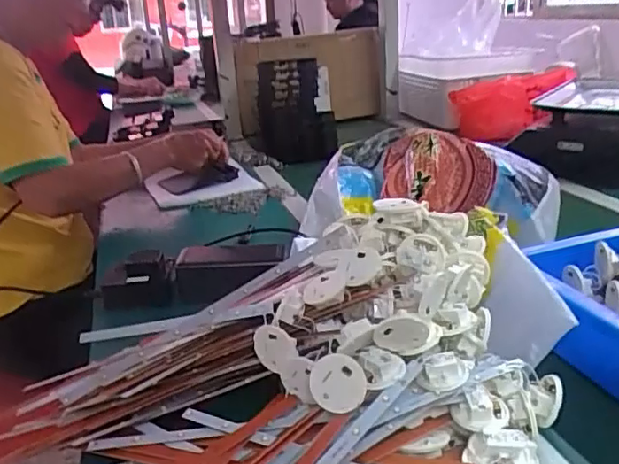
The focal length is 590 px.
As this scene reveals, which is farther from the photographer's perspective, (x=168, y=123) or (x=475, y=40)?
(x=475, y=40)

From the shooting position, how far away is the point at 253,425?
0.428 m

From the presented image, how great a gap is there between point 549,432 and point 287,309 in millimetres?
216

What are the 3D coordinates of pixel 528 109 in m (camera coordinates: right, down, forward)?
(0.480, -0.270, 1.310)

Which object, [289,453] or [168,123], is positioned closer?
[289,453]

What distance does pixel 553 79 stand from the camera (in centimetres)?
127.4

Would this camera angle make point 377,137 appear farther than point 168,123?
No

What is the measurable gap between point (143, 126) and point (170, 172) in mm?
414

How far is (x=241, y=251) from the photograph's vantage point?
0.690m

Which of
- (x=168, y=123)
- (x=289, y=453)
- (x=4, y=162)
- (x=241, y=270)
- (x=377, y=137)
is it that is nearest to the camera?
(x=289, y=453)

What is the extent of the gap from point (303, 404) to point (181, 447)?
94 millimetres

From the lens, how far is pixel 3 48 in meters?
0.927

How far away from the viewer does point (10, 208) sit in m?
0.964

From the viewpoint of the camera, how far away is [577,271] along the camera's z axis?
22.84 inches

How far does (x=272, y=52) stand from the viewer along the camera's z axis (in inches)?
63.62

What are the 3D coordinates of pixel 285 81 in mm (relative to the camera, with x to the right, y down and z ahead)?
(-60, -371, 1446)

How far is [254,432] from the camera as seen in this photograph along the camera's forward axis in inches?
16.55

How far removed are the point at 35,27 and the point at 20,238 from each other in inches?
16.45

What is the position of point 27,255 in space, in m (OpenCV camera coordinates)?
(-0.490, 0.041, 0.996)

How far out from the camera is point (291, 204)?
104.7 centimetres

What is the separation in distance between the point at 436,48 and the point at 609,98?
1.630 feet

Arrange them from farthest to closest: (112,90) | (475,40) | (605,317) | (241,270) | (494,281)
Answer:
(112,90) → (475,40) → (241,270) → (494,281) → (605,317)

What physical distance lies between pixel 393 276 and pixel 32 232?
76.5cm
